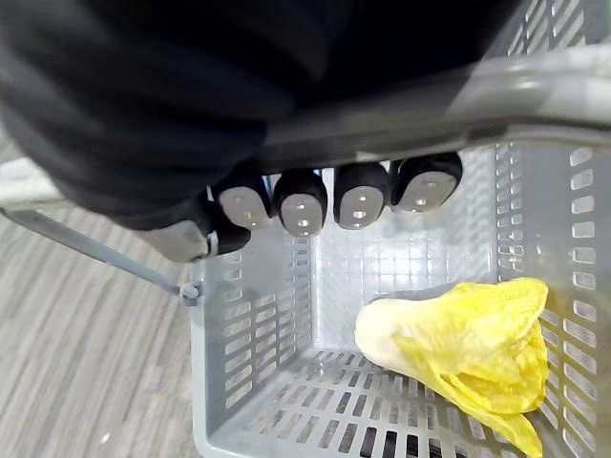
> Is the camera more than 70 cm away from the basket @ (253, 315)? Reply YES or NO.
NO.
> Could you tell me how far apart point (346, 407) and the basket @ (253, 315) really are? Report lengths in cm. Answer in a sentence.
Taking depth into account, point (346, 407) and the basket @ (253, 315) are 11.0 cm apart.
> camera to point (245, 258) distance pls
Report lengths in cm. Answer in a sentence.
Point (245, 258) sits 25.1 cm from the camera.
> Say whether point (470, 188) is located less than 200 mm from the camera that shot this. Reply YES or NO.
NO.
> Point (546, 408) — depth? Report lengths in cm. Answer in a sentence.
From the viewpoint of this photo, point (546, 408) is 20.3 cm away.
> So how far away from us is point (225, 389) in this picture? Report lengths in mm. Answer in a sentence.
Relative to the camera, point (225, 389) sits at a depth of 227 mm.
